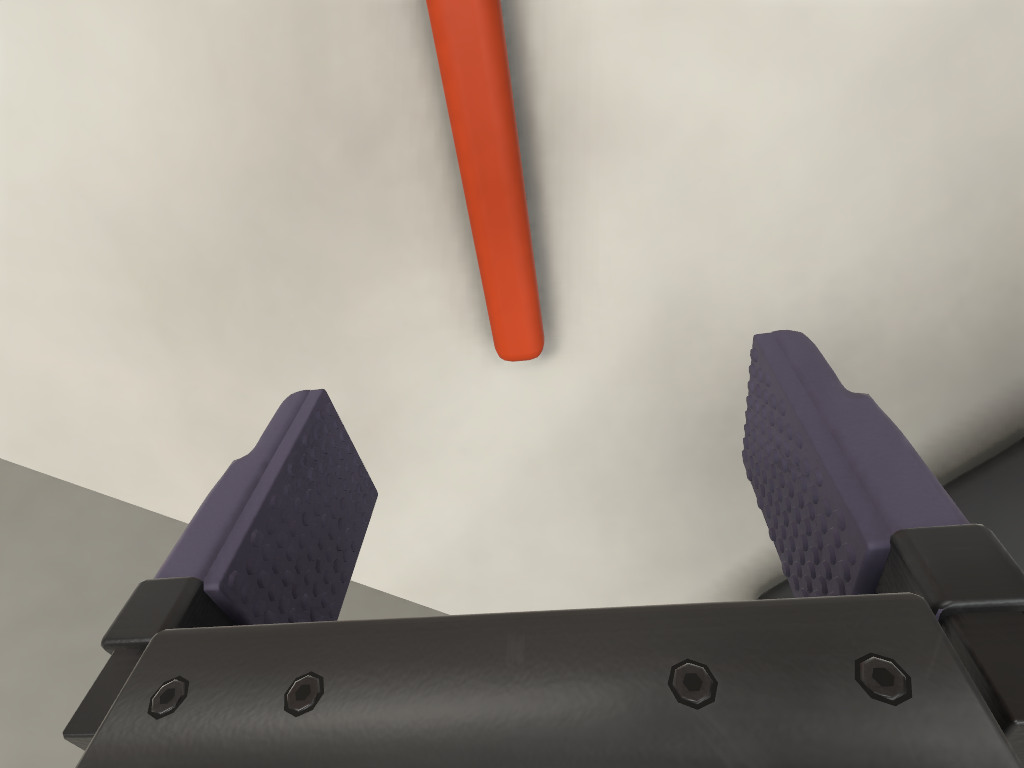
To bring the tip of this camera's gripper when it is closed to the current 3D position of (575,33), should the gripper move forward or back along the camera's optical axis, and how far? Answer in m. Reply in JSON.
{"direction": "forward", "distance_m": 0.108}

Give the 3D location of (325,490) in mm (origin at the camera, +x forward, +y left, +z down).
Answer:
(122, 42, 24)

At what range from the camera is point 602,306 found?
32.2 centimetres

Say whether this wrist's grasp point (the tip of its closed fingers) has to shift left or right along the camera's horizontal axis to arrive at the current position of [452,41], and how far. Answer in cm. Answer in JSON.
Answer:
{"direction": "left", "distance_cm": 3.1}

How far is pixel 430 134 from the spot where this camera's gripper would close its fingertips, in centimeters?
19.7

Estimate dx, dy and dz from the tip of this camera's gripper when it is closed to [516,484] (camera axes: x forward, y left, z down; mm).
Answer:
(291, 3, 68)

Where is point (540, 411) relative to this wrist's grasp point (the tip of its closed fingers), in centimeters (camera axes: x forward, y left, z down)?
(24.4, -1.3, 0.9)

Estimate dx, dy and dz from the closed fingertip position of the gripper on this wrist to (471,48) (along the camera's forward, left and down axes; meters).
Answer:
(0.093, 0.023, -0.148)

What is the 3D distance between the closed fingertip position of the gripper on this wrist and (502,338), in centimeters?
18.4

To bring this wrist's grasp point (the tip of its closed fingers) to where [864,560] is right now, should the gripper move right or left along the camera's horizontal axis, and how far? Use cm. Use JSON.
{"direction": "right", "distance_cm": 4.1}

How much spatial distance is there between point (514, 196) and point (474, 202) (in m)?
0.020

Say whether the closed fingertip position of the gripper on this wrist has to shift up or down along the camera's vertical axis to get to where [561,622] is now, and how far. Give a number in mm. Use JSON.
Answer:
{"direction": "down", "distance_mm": 18}

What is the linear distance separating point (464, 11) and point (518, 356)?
0.168 m

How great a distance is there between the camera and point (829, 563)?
8.3 cm

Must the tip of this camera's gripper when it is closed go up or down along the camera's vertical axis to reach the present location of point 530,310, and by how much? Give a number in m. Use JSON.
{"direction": "up", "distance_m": 0.050}

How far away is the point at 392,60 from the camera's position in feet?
0.818

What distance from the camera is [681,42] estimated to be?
239 mm

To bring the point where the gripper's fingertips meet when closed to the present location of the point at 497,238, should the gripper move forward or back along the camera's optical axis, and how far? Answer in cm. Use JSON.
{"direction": "forward", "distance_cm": 14.2}

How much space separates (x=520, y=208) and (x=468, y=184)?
0.091ft

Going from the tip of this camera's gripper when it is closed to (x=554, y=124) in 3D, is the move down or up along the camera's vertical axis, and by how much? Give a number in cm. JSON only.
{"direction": "up", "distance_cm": 13.5}
